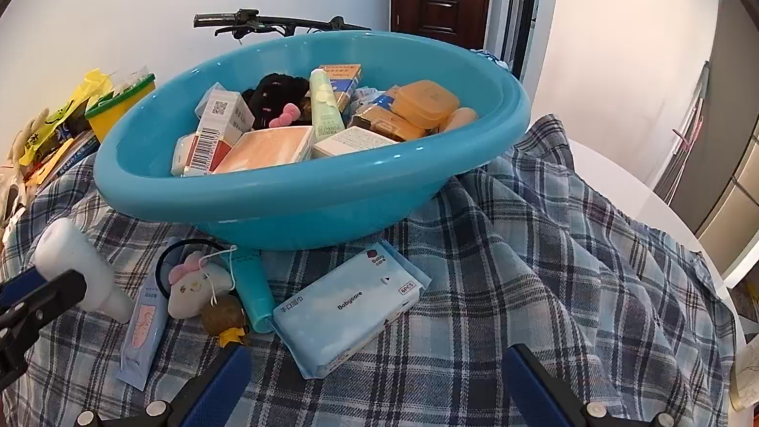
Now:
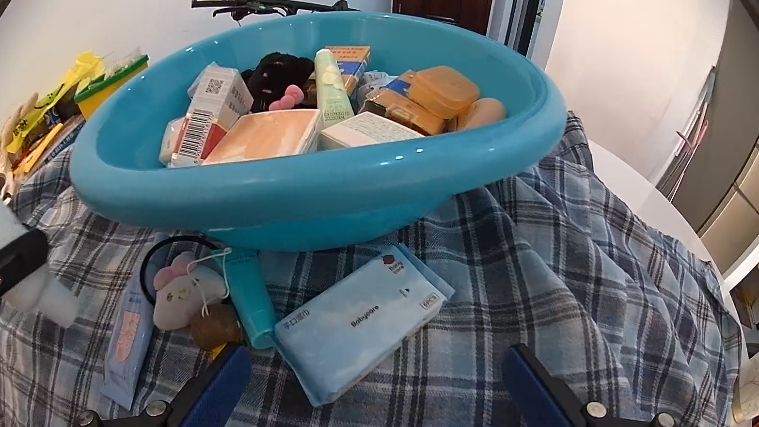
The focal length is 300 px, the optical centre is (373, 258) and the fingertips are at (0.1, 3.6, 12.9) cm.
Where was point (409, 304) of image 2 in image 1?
[388, 290]
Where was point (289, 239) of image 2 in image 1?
[287, 238]
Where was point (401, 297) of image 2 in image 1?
[381, 285]
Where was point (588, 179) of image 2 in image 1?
[567, 178]
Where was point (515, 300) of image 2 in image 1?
[488, 288]
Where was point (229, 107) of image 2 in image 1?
[233, 125]
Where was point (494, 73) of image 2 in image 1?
[471, 84]
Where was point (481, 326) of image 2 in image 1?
[457, 312]
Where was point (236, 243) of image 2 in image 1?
[241, 243]
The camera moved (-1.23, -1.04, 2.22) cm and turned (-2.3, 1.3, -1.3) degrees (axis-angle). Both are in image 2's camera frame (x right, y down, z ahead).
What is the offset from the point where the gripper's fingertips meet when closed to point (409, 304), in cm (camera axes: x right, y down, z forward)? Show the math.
Same point in image 1: (388, 290)
Lens distortion: small
With the camera's turn undone = (388, 290) rotated by (2.3, -1.3, 1.3) degrees = (381, 278)
Shift in x = 381 − 409 = -28 px
Pixels from centre = 381 − 373 = 8 px
Depth = (focal length × move right − pixels from centre × move ahead) / shift = (300 × (-1.23) − 8 × 2.22) / (-28) = (-369 − 17.76) / (-28) = -386.76 / (-28) = 13.8 cm
Right of the camera = (x − centre x) × depth / focal length = (409 − 373) × 13.8 / 300 = 1.7 cm
Down from the camera = (y − centre y) × depth / focal length = (304 − 258) × 13.8 / 300 = 2.1 cm
From the fingertips = (right, down, depth) − fingertips = (1.7, 2.1, 13.8) − (0.1, 3.6, 12.9) = (1.6, -1.5, 0.9) cm
Between the fingers? maybe
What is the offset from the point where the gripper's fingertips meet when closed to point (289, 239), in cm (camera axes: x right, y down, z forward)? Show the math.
Same point in image 1: (287, 238)
Lens distortion: too large to triangulate
Estimated depth ≈ 14.4 cm
Right of the camera ≈ -4.2 cm
Down from the camera ≈ -1.0 cm
From the fingertips = (right, down, depth) − fingertips = (-4.2, -1.0, 14.4) − (0.1, 3.6, 12.9) = (-4.3, -4.6, 1.5) cm
Between the fingers? no
